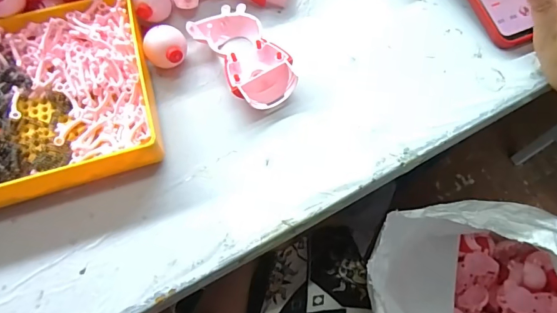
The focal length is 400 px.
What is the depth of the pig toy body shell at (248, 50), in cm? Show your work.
Edge pixels: (221, 8), (287, 99)
True size ≈ 9.5 cm
Apparent size = √((287 − 221)² + (99 − 8)²) = 112 px
Depth = focal length × true size ÷ apparent size = 400 × 9.5 ÷ 112 = 33.9 cm
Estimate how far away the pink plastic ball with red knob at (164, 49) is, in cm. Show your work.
Edge pixels: (164, 24), (164, 69)
True size ≈ 3.8 cm
Apparent size = 69 − 24 = 45 px
Depth = focal length × true size ÷ apparent size = 400 × 3.8 ÷ 45 = 33.8 cm
